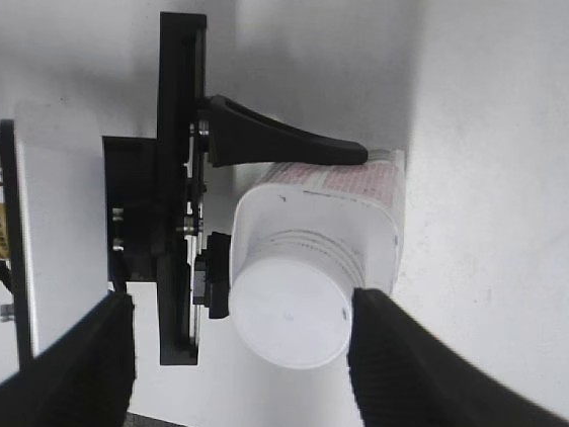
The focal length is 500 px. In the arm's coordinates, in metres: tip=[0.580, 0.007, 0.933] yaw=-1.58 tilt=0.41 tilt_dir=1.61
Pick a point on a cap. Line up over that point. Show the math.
Cap: pixel (288, 309)
Where the gripper would land: (279, 272)
Error right in the image: about 0.003 m
Error up in the image: about -0.011 m
Image right, in the arm's axes = (cos(yaw), sin(yaw)) = (cos(-1.58), sin(-1.58)) = (-0.009, -1.000)
Image up, in the arm's axes = (-sin(yaw), cos(yaw)) = (1.000, -0.009)
Move = error right * image right + error up * image up = 0.003 * (-0.009, -1.000) + (-0.011) * (1.000, -0.009) = (-0.011, -0.003) m
Target = tip + move = (0.580, 0.007) + (-0.011, -0.003) = (0.569, 0.004) m
Distance to move = sqrt((-0.011)^2 + (-0.003)^2) = 0.011 m
Lined up before the move (within 0.02 m)? 0.011 < 0.02, so yes
